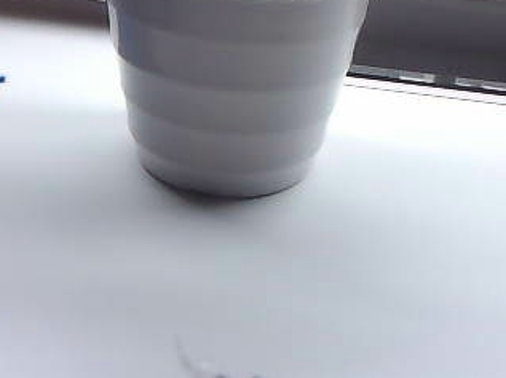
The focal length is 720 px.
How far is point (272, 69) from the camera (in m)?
0.367
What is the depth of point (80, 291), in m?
0.333
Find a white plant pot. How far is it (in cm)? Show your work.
Location: (233, 72)
Opposite edges: (117, 51), (343, 83)
Size in pixels = √((343 − 117)² + (83 − 51)²) = 228 px
Real size ≈ 12.5 cm
Depth = focal length × real size ÷ size in pixels = 720 × 12.5 ÷ 228 = 39.5 cm
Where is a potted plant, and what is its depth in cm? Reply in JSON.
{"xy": [237, 8], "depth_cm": 34.5}
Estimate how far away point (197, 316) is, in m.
0.326
